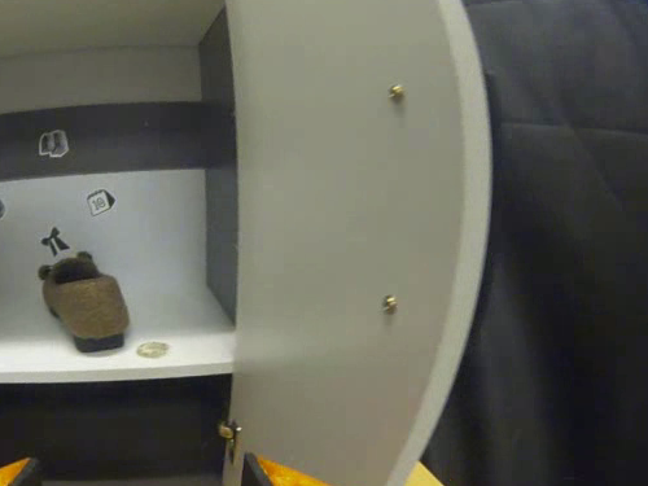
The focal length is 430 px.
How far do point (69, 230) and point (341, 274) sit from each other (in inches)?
19.45

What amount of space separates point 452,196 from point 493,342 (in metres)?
0.88

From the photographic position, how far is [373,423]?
191 millimetres

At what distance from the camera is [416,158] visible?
0.543ft

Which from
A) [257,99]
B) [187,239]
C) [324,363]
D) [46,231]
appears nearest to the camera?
[324,363]

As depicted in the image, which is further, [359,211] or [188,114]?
[188,114]

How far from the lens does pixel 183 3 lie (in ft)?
1.33

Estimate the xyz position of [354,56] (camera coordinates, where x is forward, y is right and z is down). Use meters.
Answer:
(0.191, 0.025, -0.103)

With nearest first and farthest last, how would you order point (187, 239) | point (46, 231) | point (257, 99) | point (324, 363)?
point (324, 363) → point (257, 99) → point (46, 231) → point (187, 239)

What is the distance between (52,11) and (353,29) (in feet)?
1.30

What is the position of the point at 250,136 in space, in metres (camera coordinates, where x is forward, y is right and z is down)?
(0.340, -0.056, -0.102)

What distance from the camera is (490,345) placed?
2.981 ft

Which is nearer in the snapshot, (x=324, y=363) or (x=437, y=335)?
(x=437, y=335)

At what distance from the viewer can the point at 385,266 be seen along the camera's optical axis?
0.19 meters

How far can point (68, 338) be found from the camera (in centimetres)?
38.6

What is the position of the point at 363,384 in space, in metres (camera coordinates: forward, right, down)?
(0.204, 0.025, 0.079)

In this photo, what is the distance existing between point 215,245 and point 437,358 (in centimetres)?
46.6

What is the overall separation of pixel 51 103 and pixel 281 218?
1.526 ft

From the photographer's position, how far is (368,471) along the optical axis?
0.19 metres

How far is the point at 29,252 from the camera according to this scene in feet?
1.66

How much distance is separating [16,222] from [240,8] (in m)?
0.48

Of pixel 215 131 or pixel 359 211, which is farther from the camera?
pixel 215 131

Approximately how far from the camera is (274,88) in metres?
0.28
